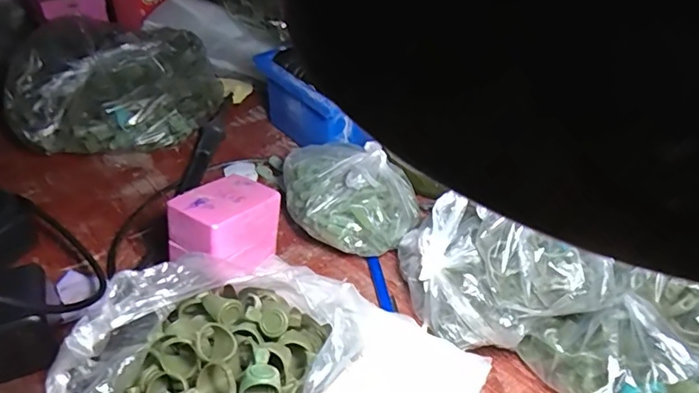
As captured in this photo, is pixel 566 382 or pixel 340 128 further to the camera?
pixel 340 128

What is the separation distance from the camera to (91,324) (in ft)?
0.847

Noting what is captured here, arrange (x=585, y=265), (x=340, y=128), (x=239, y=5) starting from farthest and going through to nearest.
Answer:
(x=239, y=5), (x=340, y=128), (x=585, y=265)

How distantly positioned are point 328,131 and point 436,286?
19.0cm

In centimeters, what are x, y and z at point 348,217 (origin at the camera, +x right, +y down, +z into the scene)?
(-0.1, 1.6, 40.5)

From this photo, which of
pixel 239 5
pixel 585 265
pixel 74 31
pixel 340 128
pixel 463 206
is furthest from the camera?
pixel 239 5

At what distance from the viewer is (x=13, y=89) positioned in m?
0.486

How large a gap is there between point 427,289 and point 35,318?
0.248 metres

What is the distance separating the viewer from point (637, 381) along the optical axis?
322mm

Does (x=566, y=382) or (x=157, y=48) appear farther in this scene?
(x=157, y=48)

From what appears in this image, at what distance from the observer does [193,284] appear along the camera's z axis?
29.3 centimetres

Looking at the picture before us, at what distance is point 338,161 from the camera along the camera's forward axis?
0.436 meters

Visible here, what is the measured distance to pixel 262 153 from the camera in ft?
1.733

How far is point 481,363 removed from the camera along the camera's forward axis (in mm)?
335

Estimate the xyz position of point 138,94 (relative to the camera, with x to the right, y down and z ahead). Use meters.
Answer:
(-0.198, -0.095, 0.488)

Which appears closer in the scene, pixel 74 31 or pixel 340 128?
pixel 340 128

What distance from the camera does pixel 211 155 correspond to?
49.7cm

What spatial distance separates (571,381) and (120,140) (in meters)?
0.429

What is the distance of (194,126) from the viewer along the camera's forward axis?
52.7 centimetres

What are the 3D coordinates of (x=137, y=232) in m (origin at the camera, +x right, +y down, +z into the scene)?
(-0.179, 0.030, 0.439)

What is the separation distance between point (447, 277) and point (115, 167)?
13.07 inches

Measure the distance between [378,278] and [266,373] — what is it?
164 mm

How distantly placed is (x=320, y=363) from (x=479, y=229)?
0.528 ft
